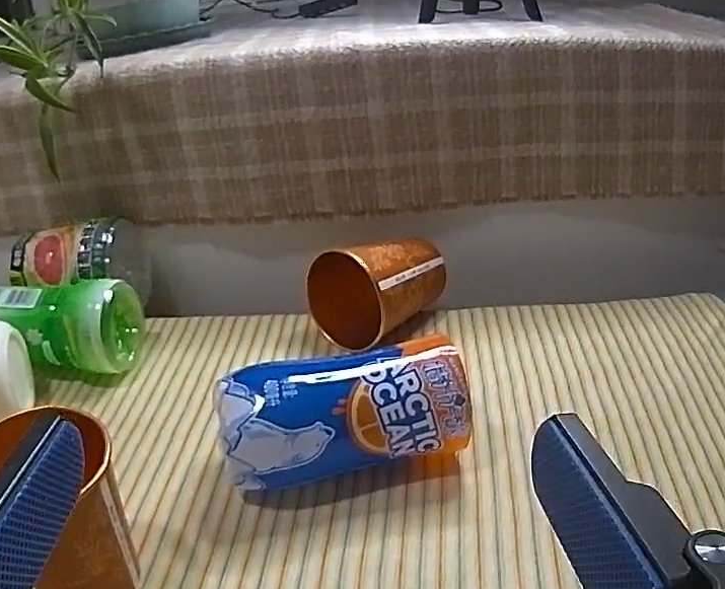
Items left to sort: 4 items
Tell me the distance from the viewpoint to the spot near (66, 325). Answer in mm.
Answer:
approximately 379mm
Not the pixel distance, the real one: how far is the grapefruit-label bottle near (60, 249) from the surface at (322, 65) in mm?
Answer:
approximately 244mm
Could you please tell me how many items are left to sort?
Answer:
There are 4 items left to sort.
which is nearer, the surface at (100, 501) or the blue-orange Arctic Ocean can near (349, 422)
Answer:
the surface at (100, 501)
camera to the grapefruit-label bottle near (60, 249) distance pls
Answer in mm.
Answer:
approximately 439mm
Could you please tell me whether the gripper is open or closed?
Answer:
The gripper is open, with its two jaws spread well apart.
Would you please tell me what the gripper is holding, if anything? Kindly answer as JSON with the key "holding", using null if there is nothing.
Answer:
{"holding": null}
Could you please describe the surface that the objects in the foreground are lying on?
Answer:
They are on a surface covered with a pale yellow striped cloth.
